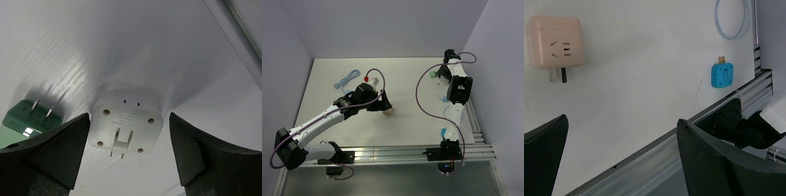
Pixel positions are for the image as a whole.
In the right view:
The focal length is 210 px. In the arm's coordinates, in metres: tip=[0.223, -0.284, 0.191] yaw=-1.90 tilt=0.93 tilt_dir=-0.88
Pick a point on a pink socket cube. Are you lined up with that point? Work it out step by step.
Pink socket cube: pixel (556, 42)
Spot straight below the gripper: (556, 97)
Error right in the image ≈ -0.013 m
Error up in the image ≈ 0.070 m
Image right, in the arm's axes = (cos(yaw), sin(yaw)) = (cos(-1.90), sin(-1.90)) = (-0.323, -0.946)
Image up, in the arm's axes = (-sin(yaw), cos(yaw)) = (0.946, -0.323)
Move = error right × image right + error up × image up = -0.013 × (-0.323, -0.946) + 0.070 × (0.946, -0.323) = (0.070, -0.010) m
Target = tip + move = (0.223, -0.284) + (0.070, -0.010) = (0.293, -0.294) m
Length of the move = √(0.070² + (-0.010)²) = 0.071 m
Lined up (within 0.02 m)? 0.071 ≥ 0.02, so no
